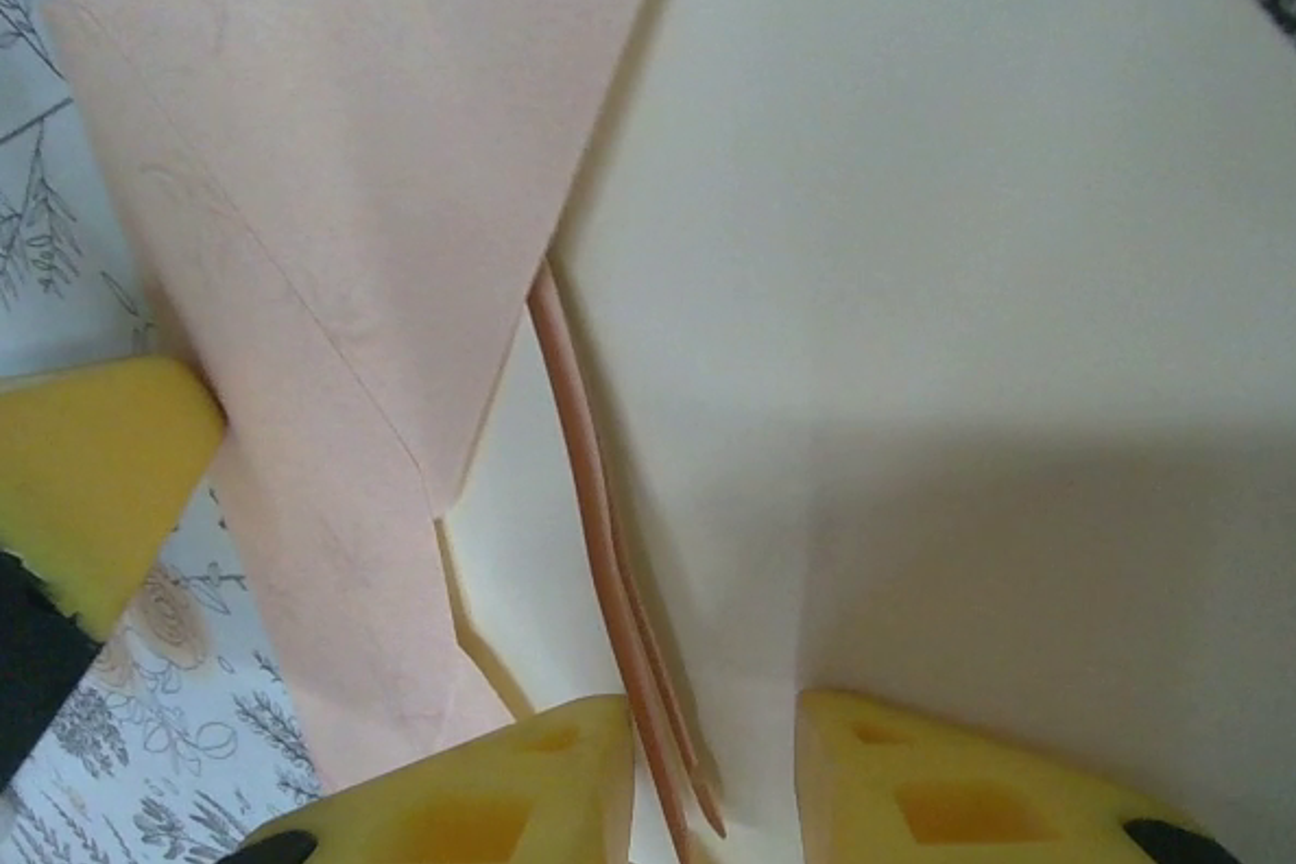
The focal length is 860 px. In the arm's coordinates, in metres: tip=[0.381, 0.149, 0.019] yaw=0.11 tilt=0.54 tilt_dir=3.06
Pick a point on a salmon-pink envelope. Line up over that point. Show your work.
Salmon-pink envelope: pixel (341, 84)
Spot straight below the gripper: (740, 704)
Error right in the picture ≈ -0.049 m
Error up in the picture ≈ 0.068 m
Picture right, in the arm's axes = (cos(yaw), sin(yaw)) = (cos(0.11), sin(0.11)) = (0.994, 0.110)
Picture up, in the arm's axes = (-sin(yaw), cos(yaw)) = (-0.110, 0.994)
Move = error right * picture right + error up * picture up = -0.049 * (0.994, 0.110) + 0.068 * (-0.110, 0.994) = (-0.056, 0.062) m
Goal = tip + move = (0.381, 0.149) + (-0.056, 0.062) = (0.325, 0.211) m
Length of the move = sqrt((-0.056)^2 + 0.062^2) = 0.084 m
Lined up before the move (within 0.02 m)? 0.084 >= 0.02, so no
